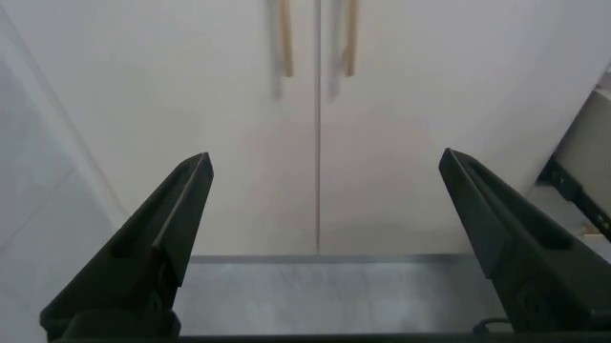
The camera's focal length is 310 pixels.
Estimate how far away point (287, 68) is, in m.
0.404
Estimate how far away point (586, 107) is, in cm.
46.9
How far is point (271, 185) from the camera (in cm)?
56.9
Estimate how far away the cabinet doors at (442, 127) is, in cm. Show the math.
Physical size ~ 39.3 cm
Edge pixels: (322, 127), (567, 127)
Apparent size = 567 - 322 = 245 px
Depth = focal length * physical size / apparent size = 310 * 39.3 / 245 = 49.7 cm
